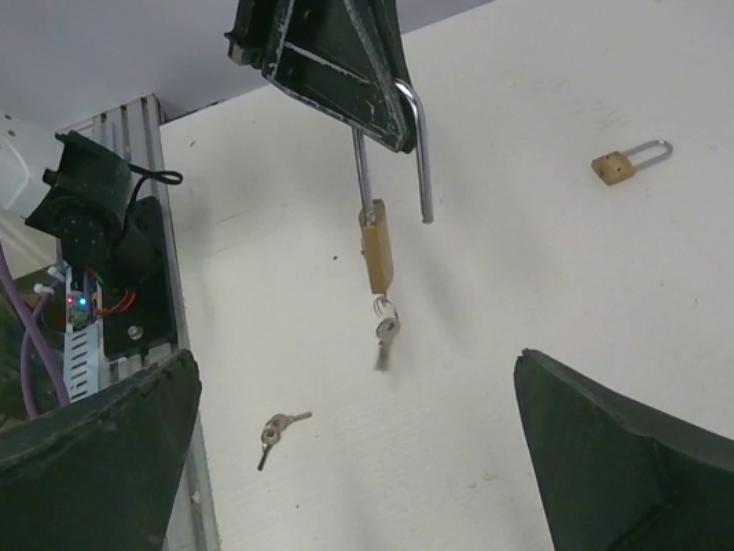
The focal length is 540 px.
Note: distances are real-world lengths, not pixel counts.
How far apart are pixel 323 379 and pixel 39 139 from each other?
300mm

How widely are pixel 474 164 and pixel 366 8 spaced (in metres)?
0.312

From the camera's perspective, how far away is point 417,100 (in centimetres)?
27.6

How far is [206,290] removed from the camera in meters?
0.525

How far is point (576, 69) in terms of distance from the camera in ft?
1.984

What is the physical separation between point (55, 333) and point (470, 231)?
0.436 metres

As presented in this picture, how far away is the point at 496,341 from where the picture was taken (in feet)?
1.426

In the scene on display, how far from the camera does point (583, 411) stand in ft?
0.341

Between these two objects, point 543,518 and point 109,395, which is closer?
point 109,395

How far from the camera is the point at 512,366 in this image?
0.420 metres

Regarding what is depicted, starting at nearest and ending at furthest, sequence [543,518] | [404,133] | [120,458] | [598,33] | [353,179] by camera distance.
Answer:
[120,458], [404,133], [543,518], [353,179], [598,33]

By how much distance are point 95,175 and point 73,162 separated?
0.061 feet

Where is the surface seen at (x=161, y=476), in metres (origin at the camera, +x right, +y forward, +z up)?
(-0.046, 0.118, -0.045)

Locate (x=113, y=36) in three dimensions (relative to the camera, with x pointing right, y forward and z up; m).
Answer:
(-0.320, 0.679, 0.301)

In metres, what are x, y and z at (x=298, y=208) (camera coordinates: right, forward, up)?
(-0.071, 0.564, 0.070)

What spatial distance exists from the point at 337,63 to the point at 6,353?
85.7cm

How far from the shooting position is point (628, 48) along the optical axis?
1.992 ft

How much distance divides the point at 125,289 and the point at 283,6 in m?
0.359

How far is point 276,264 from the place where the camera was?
52.6 centimetres

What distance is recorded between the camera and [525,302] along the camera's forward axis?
0.450 m

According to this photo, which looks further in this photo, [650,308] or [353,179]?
[353,179]

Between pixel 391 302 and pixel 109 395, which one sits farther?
pixel 391 302

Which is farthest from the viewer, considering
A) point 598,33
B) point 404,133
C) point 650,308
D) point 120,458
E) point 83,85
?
point 83,85
